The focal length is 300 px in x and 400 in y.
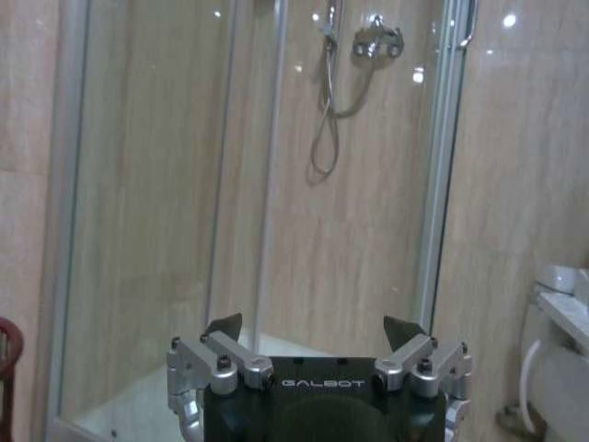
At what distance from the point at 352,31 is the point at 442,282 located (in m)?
0.897

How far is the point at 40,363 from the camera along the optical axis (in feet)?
2.135

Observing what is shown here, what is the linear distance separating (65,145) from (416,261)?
2.942 ft

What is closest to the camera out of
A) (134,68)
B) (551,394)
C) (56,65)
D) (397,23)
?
(56,65)

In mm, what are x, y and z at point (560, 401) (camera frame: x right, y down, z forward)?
(749, 396, 873)

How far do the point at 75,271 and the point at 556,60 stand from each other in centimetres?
165.5

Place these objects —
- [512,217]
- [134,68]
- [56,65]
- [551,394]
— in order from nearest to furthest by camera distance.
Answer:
[56,65] < [134,68] < [551,394] < [512,217]

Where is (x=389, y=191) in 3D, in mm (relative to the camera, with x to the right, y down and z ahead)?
(376, -95, 1284)

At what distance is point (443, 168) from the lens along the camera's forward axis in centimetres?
88.0

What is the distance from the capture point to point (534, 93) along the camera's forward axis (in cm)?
117.2

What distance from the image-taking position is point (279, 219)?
139.3 cm

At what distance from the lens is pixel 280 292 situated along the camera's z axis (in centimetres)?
138.1

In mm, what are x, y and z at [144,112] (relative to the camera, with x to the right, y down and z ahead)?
(-400, -205, 760)

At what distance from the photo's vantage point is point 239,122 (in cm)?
137.6

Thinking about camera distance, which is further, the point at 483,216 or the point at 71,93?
the point at 483,216

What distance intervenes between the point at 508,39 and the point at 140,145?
1367 millimetres

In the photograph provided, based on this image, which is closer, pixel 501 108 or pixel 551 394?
pixel 551 394

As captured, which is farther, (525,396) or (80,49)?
(525,396)

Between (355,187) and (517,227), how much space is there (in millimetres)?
633

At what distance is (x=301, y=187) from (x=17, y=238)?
3.207 feet

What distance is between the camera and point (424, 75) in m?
1.233

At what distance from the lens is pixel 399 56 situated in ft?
4.251

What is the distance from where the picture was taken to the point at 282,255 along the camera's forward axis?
1.384m
